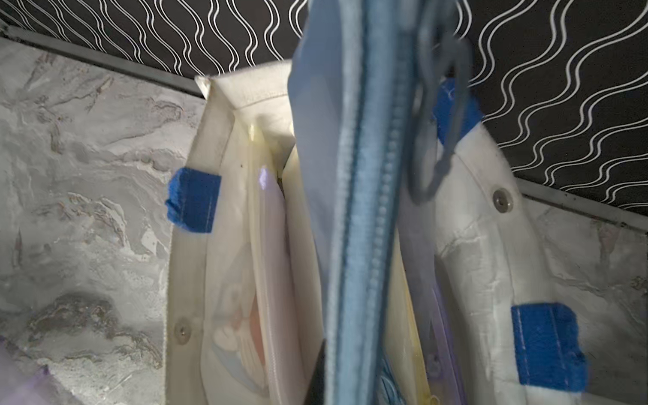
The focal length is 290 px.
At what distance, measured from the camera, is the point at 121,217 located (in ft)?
1.414

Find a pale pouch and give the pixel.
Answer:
(272,261)

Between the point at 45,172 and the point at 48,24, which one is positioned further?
the point at 48,24

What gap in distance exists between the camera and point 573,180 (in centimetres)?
37.5

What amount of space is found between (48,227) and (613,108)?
71.3cm

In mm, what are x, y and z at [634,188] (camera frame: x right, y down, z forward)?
(400, -16, 346)

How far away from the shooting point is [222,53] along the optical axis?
430mm

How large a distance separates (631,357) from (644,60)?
312 millimetres

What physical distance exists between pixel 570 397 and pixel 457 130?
0.469 ft

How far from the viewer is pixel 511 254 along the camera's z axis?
173mm

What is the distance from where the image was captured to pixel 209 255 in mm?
193

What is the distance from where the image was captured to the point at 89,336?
1.267ft

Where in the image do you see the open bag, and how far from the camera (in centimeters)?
(479,251), 20.9 centimeters

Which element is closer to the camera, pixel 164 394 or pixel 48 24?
pixel 164 394

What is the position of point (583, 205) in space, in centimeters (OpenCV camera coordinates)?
(36.6, 0.4, 38.5)

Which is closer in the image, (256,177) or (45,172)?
(256,177)

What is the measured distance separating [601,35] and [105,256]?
596 millimetres

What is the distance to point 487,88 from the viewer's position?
30.7cm

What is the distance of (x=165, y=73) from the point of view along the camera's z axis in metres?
0.514
